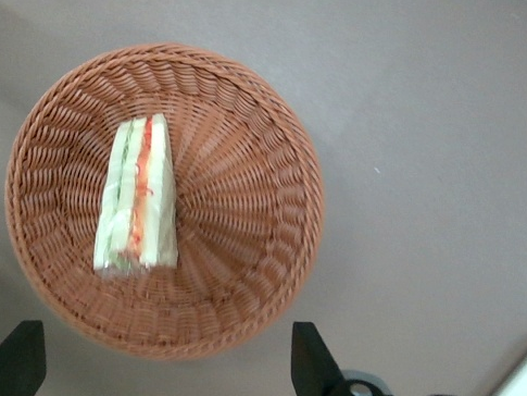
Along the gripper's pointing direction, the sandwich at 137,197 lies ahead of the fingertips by 18.3 cm.
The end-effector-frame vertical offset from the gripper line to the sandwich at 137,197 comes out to 1.9 cm up.
